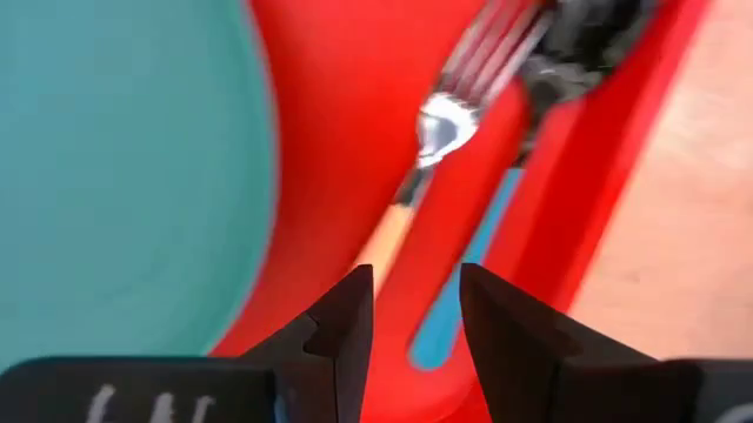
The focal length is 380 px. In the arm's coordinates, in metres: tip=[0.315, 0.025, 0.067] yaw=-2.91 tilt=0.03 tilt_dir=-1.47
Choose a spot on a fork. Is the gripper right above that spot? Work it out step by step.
Fork: at (406, 212)
Spot straight below the gripper: (402, 212)
Error right in the picture ≈ 0.002 m
Error up in the picture ≈ 0.001 m
Picture right, in the arm's axes = (cos(yaw), sin(yaw)) = (cos(-2.91), sin(-2.91)) = (-0.973, -0.230)
Picture up, in the arm's axes = (-sin(yaw), cos(yaw)) = (0.230, -0.973)
Move = error right × picture right + error up × picture up = 0.002 × (-0.973, -0.230) + 0.001 × (0.230, -0.973) = (-0.002, -0.001) m
Target = tip + move = (0.315, 0.025) + (-0.002, -0.001) = (0.313, 0.024) m
Distance to move = √((-0.002)² + (-0.001)²) = 0.002 m
Lined up (within 0.02 m)? 0.002 < 0.02, so yes
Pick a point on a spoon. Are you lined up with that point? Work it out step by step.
Spoon: at (440, 327)
Spot straight below the gripper: (402, 212)
Error right in the picture ≈ 0.022 m
Error up in the picture ≈ -0.063 m
Picture right, in the arm's axes = (cos(yaw), sin(yaw)) = (cos(-2.91), sin(-2.91)) = (-0.973, -0.230)
Picture up, in the arm's axes = (-sin(yaw), cos(yaw)) = (0.230, -0.973)
Move = error right × picture right + error up × picture up = 0.022 × (-0.973, -0.230) + (-0.063) × (0.230, -0.973) = (-0.036, 0.056) m
Target = tip + move = (0.315, 0.025) + (-0.036, 0.056) = (0.279, 0.081) m
Distance to move = √((-0.036)² + 0.056²) = 0.067 m
Lined up (within 0.02 m)? 0.067 ≥ 0.02, so no
